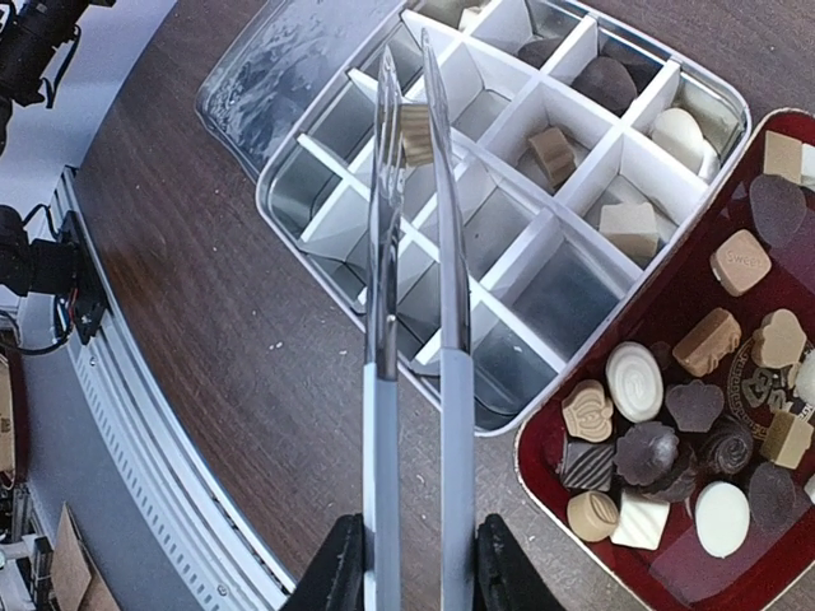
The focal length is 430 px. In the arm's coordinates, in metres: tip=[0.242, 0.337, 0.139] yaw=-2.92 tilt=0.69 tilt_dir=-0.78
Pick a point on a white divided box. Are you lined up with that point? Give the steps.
White divided box: pixel (550, 283)
Going straight down, the gripper lands at: (420, 533)
Gap right in the image ≈ 0.018 m
Gap up in the image ≈ 0.079 m
Image right, in the arm's axes = (cos(yaw), sin(yaw)) = (cos(-2.92), sin(-2.92)) = (-0.976, -0.220)
Image up, in the arm's axes = (-sin(yaw), cos(yaw)) = (0.220, -0.976)
Move = gap right × image right + gap up × image up = 0.018 × (-0.976, -0.220) + 0.079 × (0.220, -0.976) = (0.000, -0.081) m
Target = tip + move = (0.242, 0.337) + (0.000, -0.081) = (0.242, 0.256) m
Length of the move = √(0.000² + (-0.081)²) = 0.081 m
Lined up (within 0.02 m)? 0.081 ≥ 0.02, so no
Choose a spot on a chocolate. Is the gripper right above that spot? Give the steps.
Chocolate: pixel (650, 446)
Going straight down, the gripper lands at: (420, 533)
Gap right in the image ≈ 0.063 m
Gap up in the image ≈ 0.001 m
Image right, in the arm's axes = (cos(yaw), sin(yaw)) = (cos(-2.92), sin(-2.92)) = (-0.976, -0.220)
Image up, in the arm's axes = (-sin(yaw), cos(yaw)) = (0.220, -0.976)
Move = gap right × image right + gap up × image up = 0.063 × (-0.976, -0.220) + 0.001 × (0.220, -0.976) = (-0.061, -0.015) m
Target = tip + move = (0.242, 0.337) + (-0.061, -0.015) = (0.181, 0.322) m
Length of the move = √((-0.061)² + (-0.015)²) = 0.063 m
Lined up (within 0.02 m)? 0.063 ≥ 0.02, so no
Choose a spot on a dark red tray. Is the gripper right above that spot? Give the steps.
Dark red tray: pixel (678, 575)
Going straight down, the gripper lands at: (420, 533)
Gap right in the image ≈ 0.086 m
Gap up in the image ≈ -0.076 m
Image right, in the arm's axes = (cos(yaw), sin(yaw)) = (cos(-2.92), sin(-2.92)) = (-0.976, -0.220)
Image up, in the arm's axes = (-sin(yaw), cos(yaw)) = (0.220, -0.976)
Move = gap right × image right + gap up × image up = 0.086 × (-0.976, -0.220) + (-0.076) × (0.220, -0.976) = (-0.101, 0.055) m
Target = tip + move = (0.242, 0.337) + (-0.101, 0.055) = (0.141, 0.392) m
Length of the move = √((-0.101)² + 0.055²) = 0.115 m
Lined up (within 0.02 m)? 0.115 ≥ 0.02, so no
